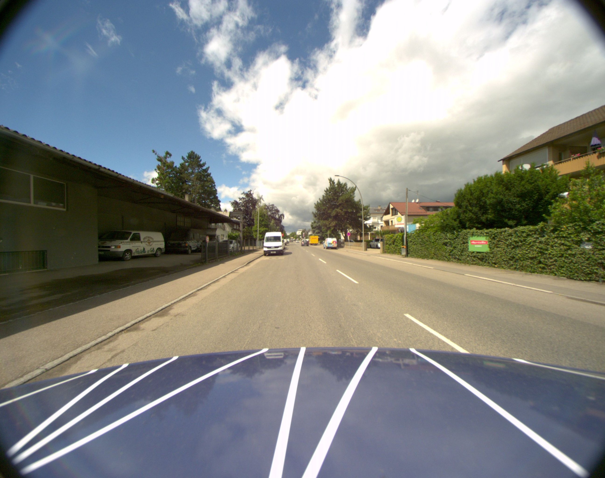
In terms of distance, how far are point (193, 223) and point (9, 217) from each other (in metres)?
17.9

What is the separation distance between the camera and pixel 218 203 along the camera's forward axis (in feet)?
204

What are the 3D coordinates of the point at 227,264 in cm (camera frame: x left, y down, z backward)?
(509, 157, -1425)

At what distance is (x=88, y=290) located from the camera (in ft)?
21.7

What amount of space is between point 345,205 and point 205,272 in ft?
101

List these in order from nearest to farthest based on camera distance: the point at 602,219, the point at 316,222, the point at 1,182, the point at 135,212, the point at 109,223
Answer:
the point at 602,219 < the point at 1,182 < the point at 109,223 < the point at 135,212 < the point at 316,222

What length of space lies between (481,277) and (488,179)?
202 inches

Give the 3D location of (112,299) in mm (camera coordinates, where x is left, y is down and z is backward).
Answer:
(5287, 1616, -5877)

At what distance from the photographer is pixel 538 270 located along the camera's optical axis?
26.8ft

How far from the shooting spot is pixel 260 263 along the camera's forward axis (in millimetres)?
15558

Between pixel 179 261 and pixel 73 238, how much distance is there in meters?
5.05

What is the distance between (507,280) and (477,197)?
457 centimetres

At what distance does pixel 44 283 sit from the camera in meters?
7.05

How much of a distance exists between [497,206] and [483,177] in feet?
6.63

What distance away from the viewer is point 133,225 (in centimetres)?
1597

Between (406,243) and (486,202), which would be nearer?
(486,202)

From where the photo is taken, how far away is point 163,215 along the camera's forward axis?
19.7 meters

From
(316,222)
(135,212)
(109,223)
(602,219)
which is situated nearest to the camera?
(602,219)

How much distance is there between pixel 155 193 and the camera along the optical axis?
10502mm

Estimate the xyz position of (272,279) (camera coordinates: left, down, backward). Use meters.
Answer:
(1.34, 1.66, -9.23)

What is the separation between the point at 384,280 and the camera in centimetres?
804

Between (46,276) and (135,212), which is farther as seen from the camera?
(135,212)

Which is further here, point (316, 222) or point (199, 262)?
point (316, 222)
